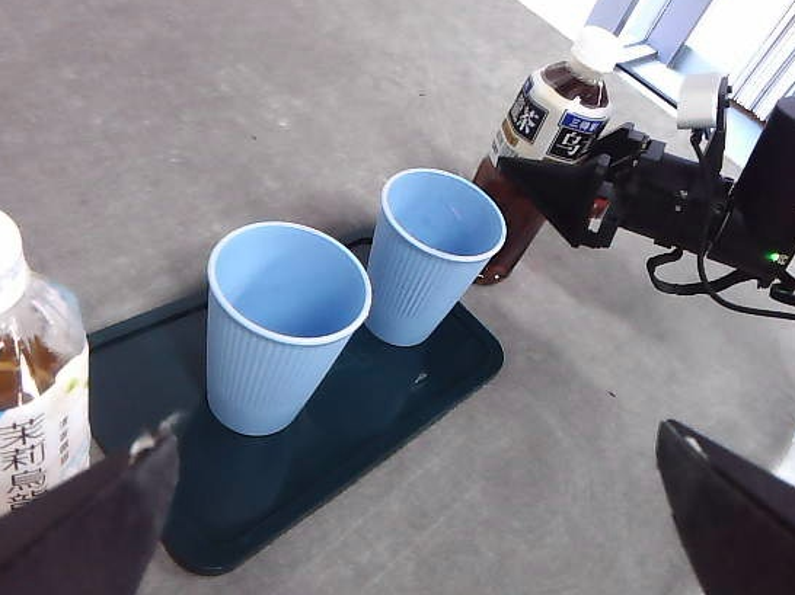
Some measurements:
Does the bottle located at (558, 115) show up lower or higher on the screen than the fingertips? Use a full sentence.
In the picture, the bottle located at (558, 115) appears higher than the fingertips.
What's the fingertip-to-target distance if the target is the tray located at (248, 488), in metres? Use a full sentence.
The gap between the jaw tips and the tray located at (248, 488) is about 0.276 m.
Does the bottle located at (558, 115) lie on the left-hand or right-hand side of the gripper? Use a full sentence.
Relative to the gripper, the bottle located at (558, 115) is on the right.
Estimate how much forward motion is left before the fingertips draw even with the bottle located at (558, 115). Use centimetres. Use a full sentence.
Counting only the direction the gripper points, the bottle located at (558, 115) is ahead of the jaw tips by 34.4 cm.
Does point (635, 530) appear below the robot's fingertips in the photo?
Yes.
